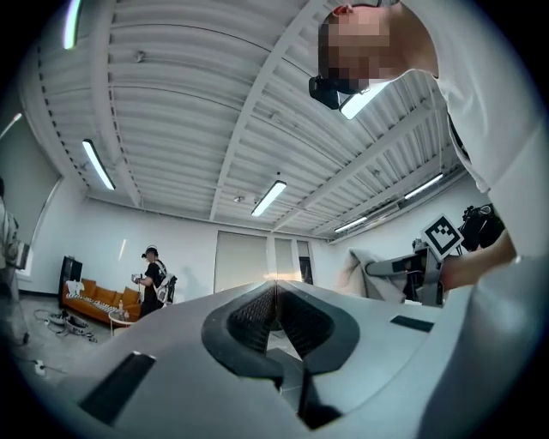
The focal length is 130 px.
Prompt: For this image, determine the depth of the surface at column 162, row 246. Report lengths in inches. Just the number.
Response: 96.6

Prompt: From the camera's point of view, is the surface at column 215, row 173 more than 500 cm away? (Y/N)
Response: N.

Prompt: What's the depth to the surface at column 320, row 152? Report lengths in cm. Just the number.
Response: 184.7

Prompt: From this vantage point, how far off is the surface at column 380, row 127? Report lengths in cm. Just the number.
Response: 138.7

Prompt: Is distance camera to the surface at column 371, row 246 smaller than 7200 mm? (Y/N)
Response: Y.

